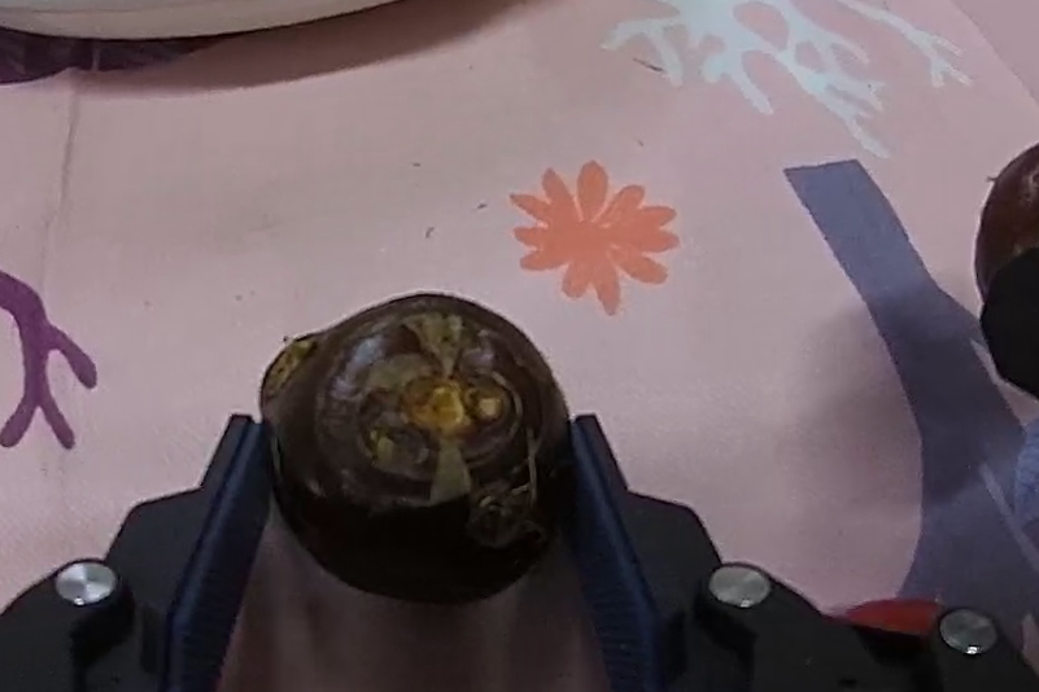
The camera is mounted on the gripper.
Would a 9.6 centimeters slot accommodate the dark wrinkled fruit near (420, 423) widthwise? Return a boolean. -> true
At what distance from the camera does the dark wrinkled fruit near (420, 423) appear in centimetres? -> about 10.4 centimeters
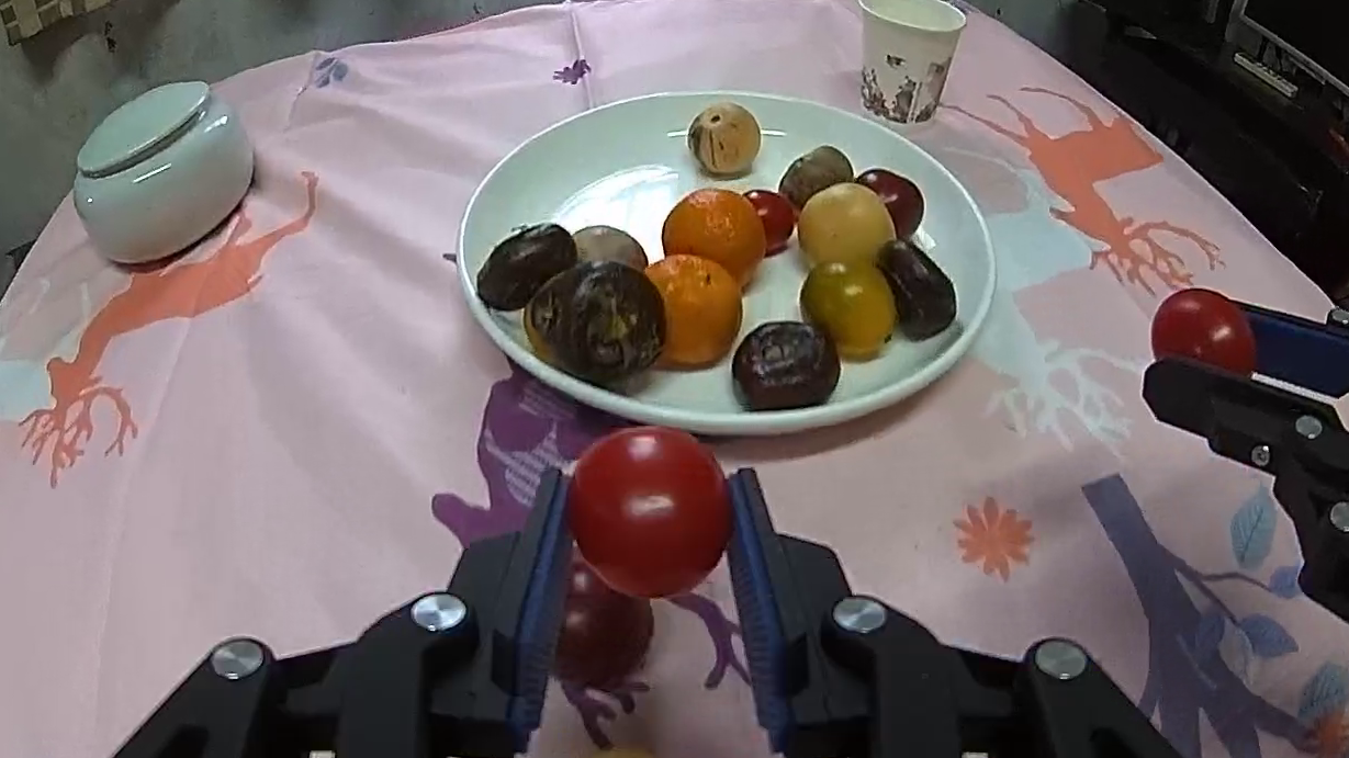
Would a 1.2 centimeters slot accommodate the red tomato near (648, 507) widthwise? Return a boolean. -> false
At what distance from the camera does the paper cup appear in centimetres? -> about 36.5 centimeters
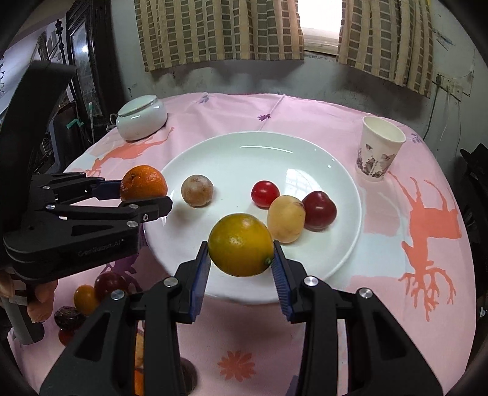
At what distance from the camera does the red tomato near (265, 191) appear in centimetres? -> about 20.8 centimeters
